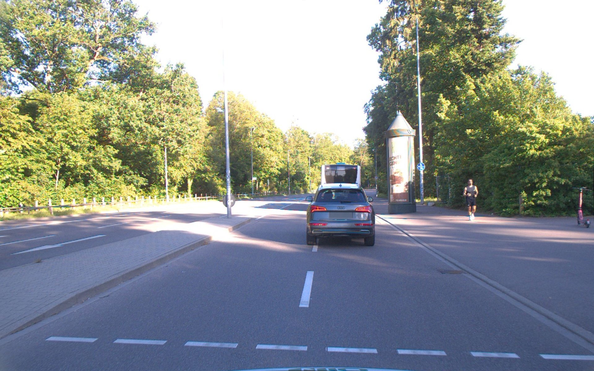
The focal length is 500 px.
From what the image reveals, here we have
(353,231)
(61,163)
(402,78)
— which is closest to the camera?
(353,231)

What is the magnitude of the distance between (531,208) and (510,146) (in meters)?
3.06

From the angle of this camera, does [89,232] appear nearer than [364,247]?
No

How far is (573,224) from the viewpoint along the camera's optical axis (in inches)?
677

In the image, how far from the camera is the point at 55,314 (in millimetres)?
6004

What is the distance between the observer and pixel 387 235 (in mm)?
16649

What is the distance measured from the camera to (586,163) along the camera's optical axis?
20952mm

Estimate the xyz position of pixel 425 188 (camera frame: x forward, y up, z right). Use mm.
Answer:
(45965, -552, 11390)

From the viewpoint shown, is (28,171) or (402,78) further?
(402,78)

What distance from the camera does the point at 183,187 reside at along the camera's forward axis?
76.5 metres

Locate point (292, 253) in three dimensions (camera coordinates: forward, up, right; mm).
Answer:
(12356, -1664, -240)

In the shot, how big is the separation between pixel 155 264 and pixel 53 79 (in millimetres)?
53900

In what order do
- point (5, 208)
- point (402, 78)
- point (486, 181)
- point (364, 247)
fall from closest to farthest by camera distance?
1. point (364, 247)
2. point (486, 181)
3. point (5, 208)
4. point (402, 78)

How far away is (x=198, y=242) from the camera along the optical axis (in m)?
13.6

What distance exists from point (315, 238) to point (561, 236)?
714 cm

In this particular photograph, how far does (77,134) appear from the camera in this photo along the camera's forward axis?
142 ft

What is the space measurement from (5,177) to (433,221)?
29.2 m

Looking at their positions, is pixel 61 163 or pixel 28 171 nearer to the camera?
pixel 28 171

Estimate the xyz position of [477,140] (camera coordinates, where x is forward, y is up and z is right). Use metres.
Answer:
(26.08, 2.07, 9.18)

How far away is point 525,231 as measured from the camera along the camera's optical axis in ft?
51.5

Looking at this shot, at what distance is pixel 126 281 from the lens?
27.0ft

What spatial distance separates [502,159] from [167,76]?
46504 mm

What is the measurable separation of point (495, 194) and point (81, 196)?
37693 mm
